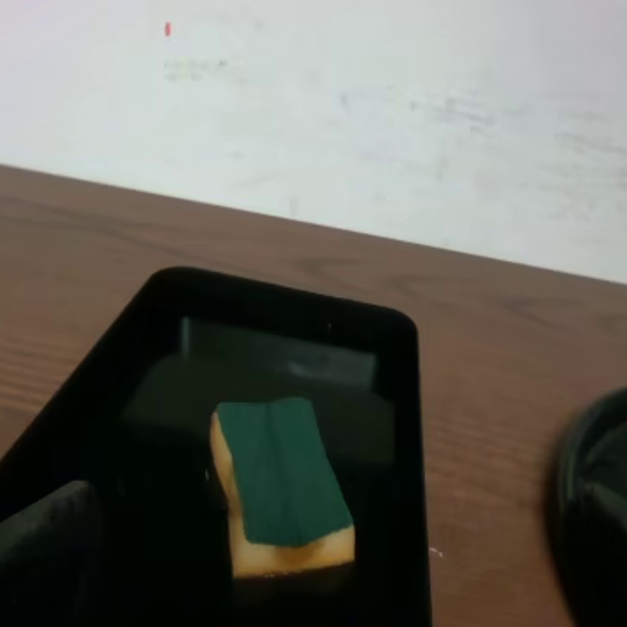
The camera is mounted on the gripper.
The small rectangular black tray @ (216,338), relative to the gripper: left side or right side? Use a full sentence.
The lateral correction needed for the small rectangular black tray @ (216,338) is to the left.

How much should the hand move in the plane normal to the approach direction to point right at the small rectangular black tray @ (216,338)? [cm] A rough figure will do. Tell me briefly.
Move 8cm to the left and 12cm down.

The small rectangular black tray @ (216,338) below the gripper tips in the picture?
No.

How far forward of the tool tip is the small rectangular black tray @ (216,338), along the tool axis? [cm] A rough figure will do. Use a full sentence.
The forward offset of the small rectangular black tray @ (216,338) from the gripper's fingertips along the gripper's pointing direction is 28cm.

